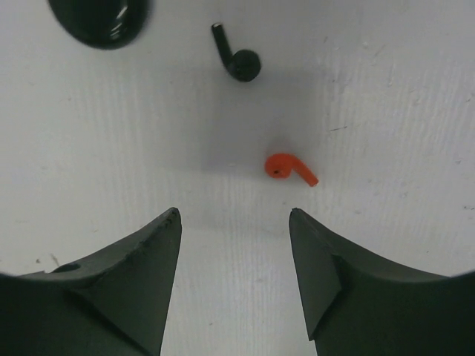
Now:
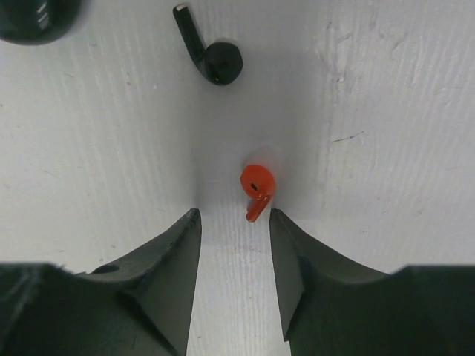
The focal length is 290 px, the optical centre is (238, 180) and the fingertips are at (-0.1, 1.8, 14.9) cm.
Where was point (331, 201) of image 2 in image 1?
[330, 182]
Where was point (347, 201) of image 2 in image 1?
[344, 181]
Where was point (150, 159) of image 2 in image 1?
[180, 144]
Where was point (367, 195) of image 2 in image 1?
[360, 177]
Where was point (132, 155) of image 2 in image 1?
[166, 141]
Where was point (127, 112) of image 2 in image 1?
[167, 104]
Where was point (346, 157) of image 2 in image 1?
[342, 143]
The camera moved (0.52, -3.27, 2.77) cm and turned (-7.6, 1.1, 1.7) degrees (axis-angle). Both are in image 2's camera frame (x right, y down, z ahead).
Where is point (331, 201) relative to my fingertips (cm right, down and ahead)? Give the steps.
Match in image 1: (330, 182)
Lens distortion: small
Without the rotation = (330, 182) rotated by (7.6, -1.1, -1.7) degrees = (324, 141)
Shift in y = 141 - 201 = -60 px
Pixels from centre = 141 - 180 = -39 px
Depth = (focal length * move down - pixels from centre * move ahead) / shift = (290 * (-3.27) - (-39) * 2.77) / (-60) = (-948.3 - (-108.03)) / (-60) = -840.27 / (-60) = 14.0 cm
Right of the camera = (x - centre x) * depth / focal length = (331 - 238) * 14.0 / 290 = 4.5 cm
Down from the camera = (y - centre y) * depth / focal length = (201 - 180) * 14.0 / 290 = 1.0 cm
Offset = (right, down, depth) - fingertips = (4.5, 1.0, 14.0) - (-0.1, 1.8, 14.9) = (4.6, -0.8, -0.9) cm
Between the fingers? maybe
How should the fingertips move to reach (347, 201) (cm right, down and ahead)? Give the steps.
Match in image 1: (344, 181)
Lens distortion: small
Without the rotation = (344, 181) rotated by (7.6, -1.1, -1.7) degrees = (338, 139)
Shift in y = 139 - 201 = -62 px
Pixels from centre = 139 - 180 = -41 px
Depth = (focal length * move down - pixels from centre * move ahead) / shift = (290 * (-3.27) - (-41) * 2.77) / (-62) = (-948.3 - (-113.57)) / (-62) = -834.73 / (-62) = 13.5 cm
Right of the camera = (x - centre x) * depth / focal length = (347 - 238) * 13.5 / 290 = 5.1 cm
Down from the camera = (y - centre y) * depth / focal length = (201 - 180) * 13.5 / 290 = 1.0 cm
Offset = (right, down, depth) - fingertips = (5.1, 1.0, 13.5) - (-0.1, 1.8, 14.9) = (5.2, -0.8, -1.4) cm
Between the fingers? no
